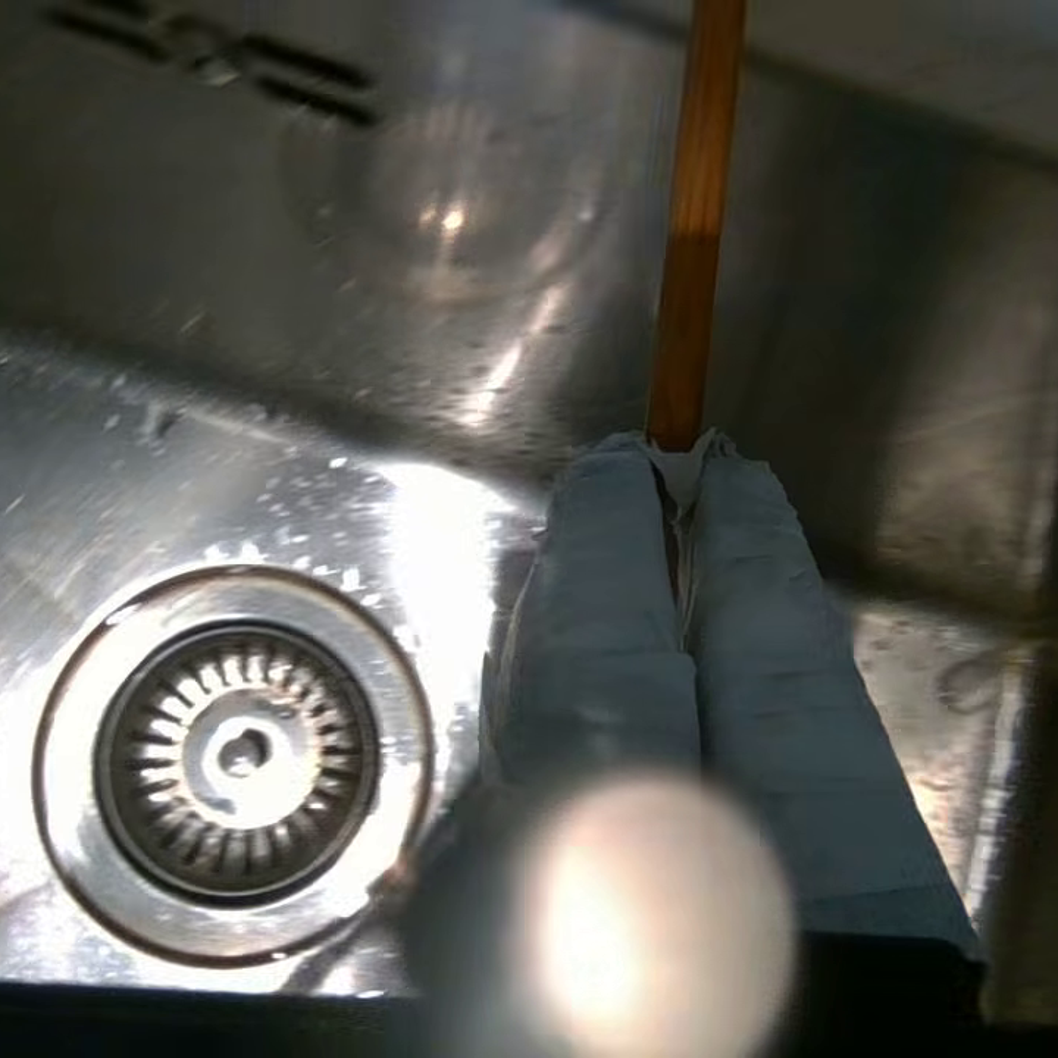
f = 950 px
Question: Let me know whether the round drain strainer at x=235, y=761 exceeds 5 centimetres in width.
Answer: Yes.

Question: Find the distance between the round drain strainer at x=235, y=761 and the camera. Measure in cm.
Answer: 28.8 centimetres.

